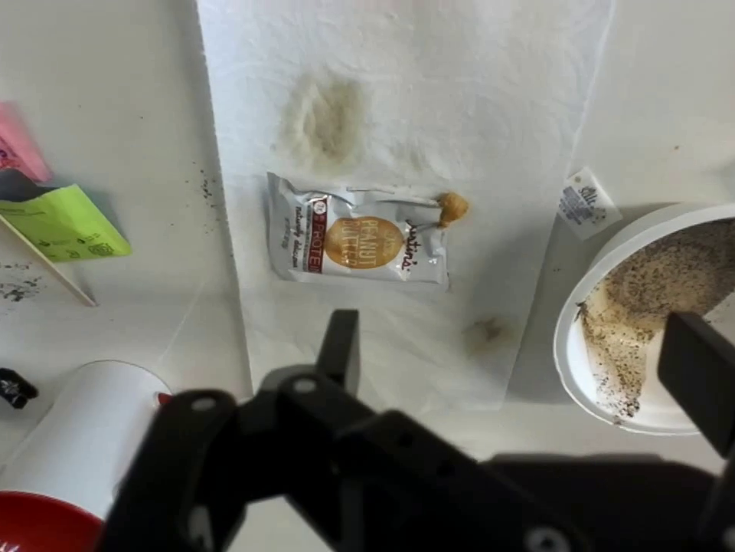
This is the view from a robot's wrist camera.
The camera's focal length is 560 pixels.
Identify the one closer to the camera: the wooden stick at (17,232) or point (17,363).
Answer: the wooden stick at (17,232)
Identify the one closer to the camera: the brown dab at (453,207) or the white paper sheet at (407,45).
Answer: the white paper sheet
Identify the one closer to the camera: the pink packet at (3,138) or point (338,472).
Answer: point (338,472)
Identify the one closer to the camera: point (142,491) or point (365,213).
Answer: point (142,491)
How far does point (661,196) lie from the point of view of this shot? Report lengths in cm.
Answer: 29.1 cm
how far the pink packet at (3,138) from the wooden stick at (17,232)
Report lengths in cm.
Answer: 4.9 cm
